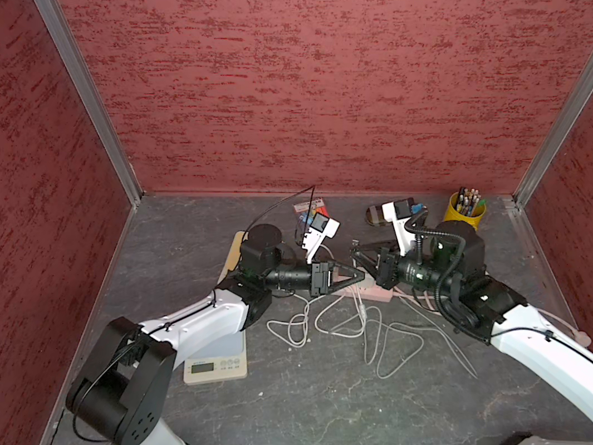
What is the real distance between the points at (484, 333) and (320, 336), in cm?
44.7
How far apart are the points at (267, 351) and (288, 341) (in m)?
0.052
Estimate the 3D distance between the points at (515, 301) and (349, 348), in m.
0.449
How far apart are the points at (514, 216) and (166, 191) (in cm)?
107.9
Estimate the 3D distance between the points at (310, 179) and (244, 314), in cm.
65.5
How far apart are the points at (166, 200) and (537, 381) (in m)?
1.087
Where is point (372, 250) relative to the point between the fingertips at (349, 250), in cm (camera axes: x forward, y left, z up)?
-4.8, -3.4, 0.2
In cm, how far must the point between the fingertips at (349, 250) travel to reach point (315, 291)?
10.2
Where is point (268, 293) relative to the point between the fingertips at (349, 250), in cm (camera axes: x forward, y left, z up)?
-5.3, 14.3, -6.9
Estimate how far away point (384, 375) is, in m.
0.884
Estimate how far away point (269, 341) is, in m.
0.938
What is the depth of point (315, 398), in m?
0.857
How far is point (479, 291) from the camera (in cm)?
59.0
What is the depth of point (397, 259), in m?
0.661
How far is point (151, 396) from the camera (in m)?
0.456
